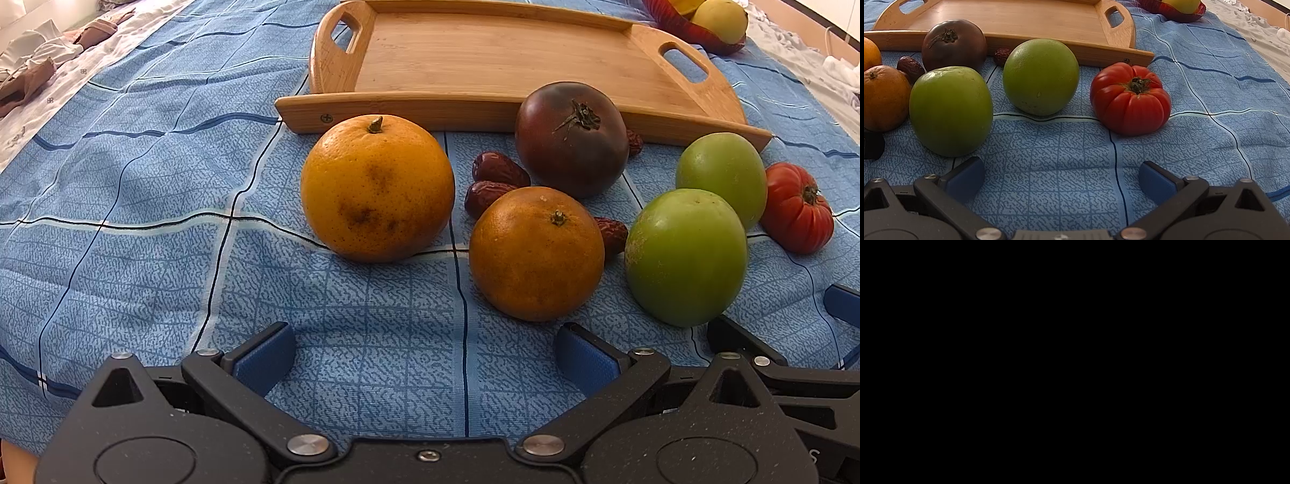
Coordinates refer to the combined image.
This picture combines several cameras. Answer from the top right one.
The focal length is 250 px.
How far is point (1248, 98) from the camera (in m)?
0.25
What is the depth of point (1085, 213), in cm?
12.7
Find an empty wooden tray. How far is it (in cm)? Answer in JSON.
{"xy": [1015, 14], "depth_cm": 37.6}
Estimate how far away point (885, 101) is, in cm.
14.6
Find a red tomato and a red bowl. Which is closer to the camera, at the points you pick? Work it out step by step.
Red tomato: at (1130, 97), depth ≈ 17.4 cm
Red bowl: at (1164, 8), depth ≈ 50.6 cm
Comparison: 17.4 < 50.6
Closer to the camera: red tomato
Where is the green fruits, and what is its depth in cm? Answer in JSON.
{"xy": [950, 111], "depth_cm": 13.5}
